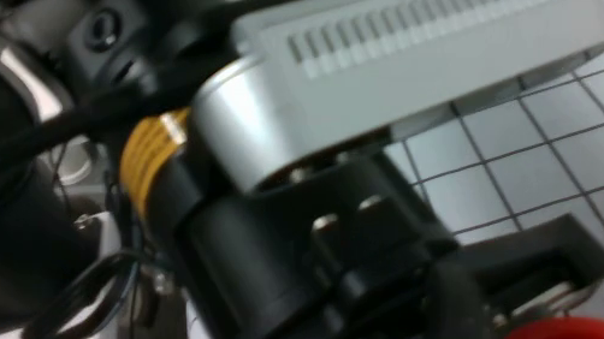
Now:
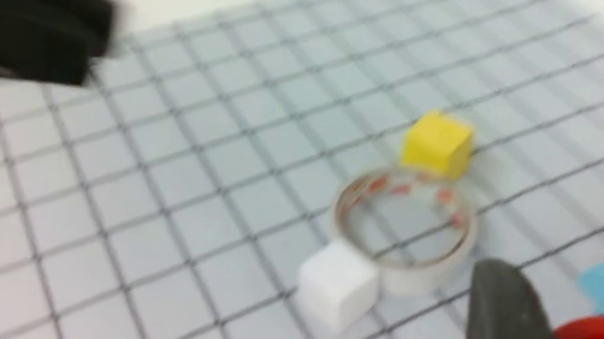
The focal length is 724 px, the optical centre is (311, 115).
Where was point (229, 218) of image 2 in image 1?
[557, 171]
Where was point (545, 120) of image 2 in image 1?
out of view
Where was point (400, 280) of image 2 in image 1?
out of view
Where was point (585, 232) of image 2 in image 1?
out of view
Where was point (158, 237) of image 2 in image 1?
[477, 188]
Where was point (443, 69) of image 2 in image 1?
out of view
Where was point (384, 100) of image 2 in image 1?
out of view
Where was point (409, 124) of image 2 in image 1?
out of view
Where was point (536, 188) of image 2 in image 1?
out of view
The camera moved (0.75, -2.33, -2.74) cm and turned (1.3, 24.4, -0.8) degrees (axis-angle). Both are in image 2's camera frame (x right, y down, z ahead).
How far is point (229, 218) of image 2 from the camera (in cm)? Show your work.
Match in image 1: (557, 171)
Lens distortion: small
Corrected for the turn = (557, 171) rotated by (-1.3, -24.4, 0.8) degrees = (239, 186)
Parallax in y = 186 - 218 = -32 px
Pixels from centre = 186 - 115 = 71 px
Depth = (focal length * move down - pixels from centre * move ahead) / parallax = (724 * (-2.33) - 71 * (-2.74)) / (-32) = (-1686.92 - (-194.54)) / (-32) = -1492.38 / (-32) = 46.6 cm
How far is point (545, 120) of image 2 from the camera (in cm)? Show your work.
Match in image 1: out of view, so can't triangulate
Depth by eye ~ 53.5 cm
